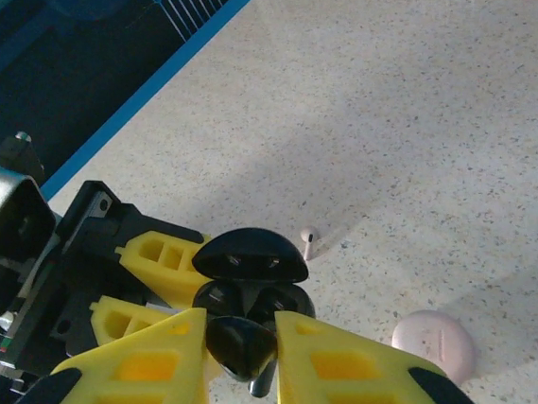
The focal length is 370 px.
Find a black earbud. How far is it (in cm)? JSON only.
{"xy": [238, 342], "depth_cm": 8.5}
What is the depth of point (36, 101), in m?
0.622
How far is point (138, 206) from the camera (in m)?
0.495
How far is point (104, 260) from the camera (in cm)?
16.8
